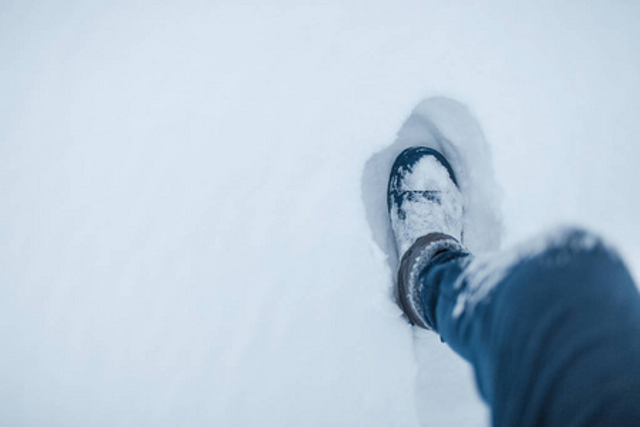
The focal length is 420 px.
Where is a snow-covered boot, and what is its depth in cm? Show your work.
Position in the image: (423, 221)
Edges: (417, 325), (425, 147)
Size in the image = sqrt((425 - 417)**2 + (325 - 147)**2) = 178 px
Actual size ~ 28.9 cm
Depth = focal length * actual size / size in the image = 420 * 28.9 / 178 = 68.2 cm
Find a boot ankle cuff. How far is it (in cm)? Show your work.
Position in the image: (414, 271)
Edges: (407, 316), (434, 234)
Size in the image = sqrt((434 - 407)**2 + (316 - 234)**2) = 86 px
Actual size ~ 11.4 cm
Depth = focal length * actual size / size in the image = 420 * 11.4 / 86 = 55.7 cm
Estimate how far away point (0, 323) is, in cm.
62.1
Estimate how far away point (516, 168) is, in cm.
64.2
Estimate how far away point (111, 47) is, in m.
0.644
